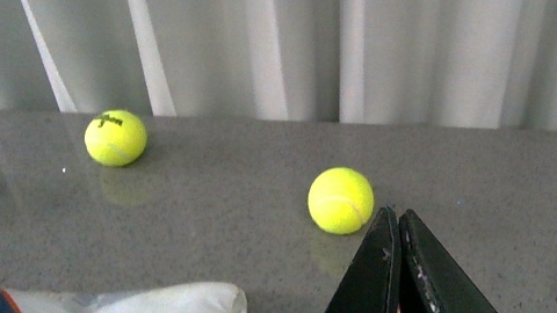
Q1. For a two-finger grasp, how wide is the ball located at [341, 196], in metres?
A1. 0.066

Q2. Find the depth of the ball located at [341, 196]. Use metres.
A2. 0.456

